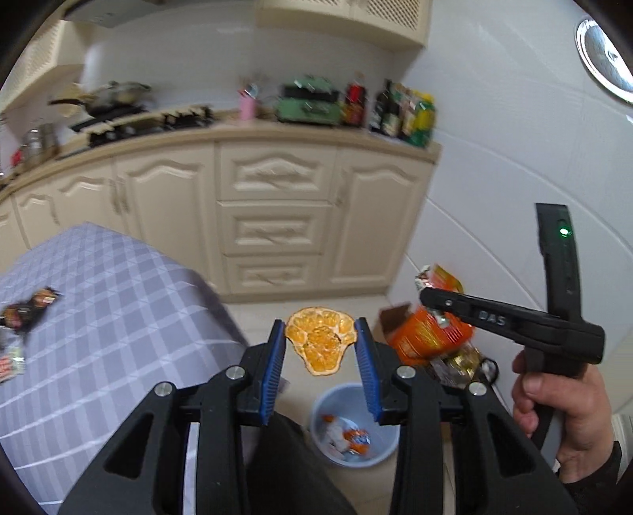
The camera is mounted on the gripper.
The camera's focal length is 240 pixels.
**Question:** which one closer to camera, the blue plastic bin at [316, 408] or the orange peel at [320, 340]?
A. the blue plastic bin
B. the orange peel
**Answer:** B. the orange peel

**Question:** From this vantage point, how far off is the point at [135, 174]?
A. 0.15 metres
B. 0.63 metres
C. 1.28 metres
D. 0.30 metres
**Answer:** B. 0.63 metres

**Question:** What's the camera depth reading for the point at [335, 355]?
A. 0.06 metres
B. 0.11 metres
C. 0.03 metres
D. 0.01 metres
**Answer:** B. 0.11 metres

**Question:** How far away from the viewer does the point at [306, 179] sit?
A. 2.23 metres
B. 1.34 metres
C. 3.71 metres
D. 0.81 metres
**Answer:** D. 0.81 metres

